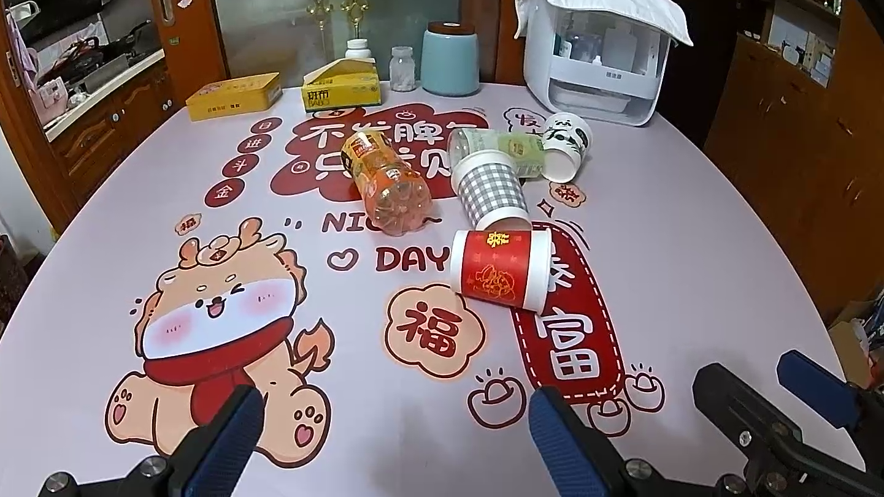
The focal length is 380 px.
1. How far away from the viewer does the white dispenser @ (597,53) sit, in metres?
0.497 m.
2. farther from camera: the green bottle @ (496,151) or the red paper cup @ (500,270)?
The green bottle.
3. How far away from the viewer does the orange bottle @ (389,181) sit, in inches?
13.3 in.
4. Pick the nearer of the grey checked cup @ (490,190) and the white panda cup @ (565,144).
The grey checked cup.
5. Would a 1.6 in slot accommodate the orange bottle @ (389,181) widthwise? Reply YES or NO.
NO.
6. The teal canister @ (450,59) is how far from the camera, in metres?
0.576 m.
